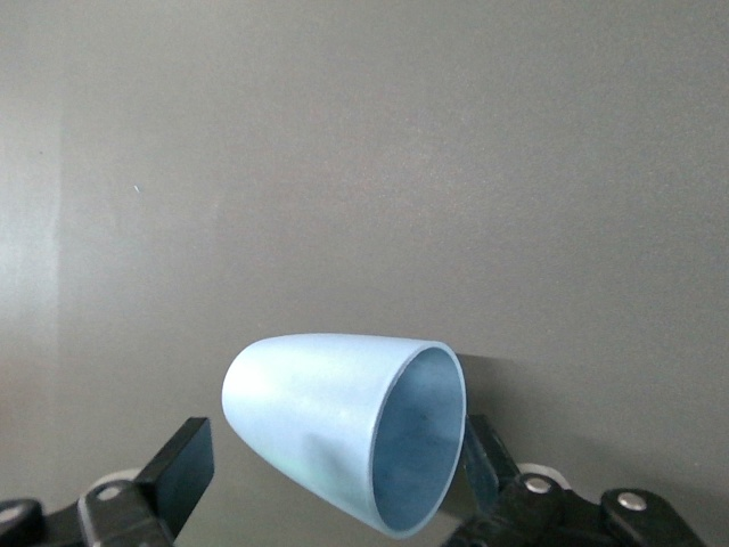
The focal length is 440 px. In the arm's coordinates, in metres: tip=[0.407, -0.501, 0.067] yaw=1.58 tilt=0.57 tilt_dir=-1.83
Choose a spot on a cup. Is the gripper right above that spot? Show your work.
Cup: pixel (342, 427)
Going straight down, the gripper lands at: (340, 445)
Gap right in the picture ≈ 0.001 m
Gap up in the picture ≈ 0.007 m
Picture right, in the arm's axes = (cos(yaw), sin(yaw)) = (cos(1.58), sin(1.58)) = (-0.009, 1.000)
Picture up, in the arm's axes = (-sin(yaw), cos(yaw)) = (-1.000, -0.009)
Move = gap right × picture right + gap up × picture up = 0.001 × (-0.009, 1.000) + 0.007 × (-1.000, -0.009) = (-0.007, 0.001) m
New position = tip + move = (0.407, -0.501) + (-0.007, 0.001) = (0.400, -0.500) m
Length of the move = √((-0.007)² + 0.001²) = 0.007 m
Lined up (within 0.02 m)? 0.007 < 0.02, so yes
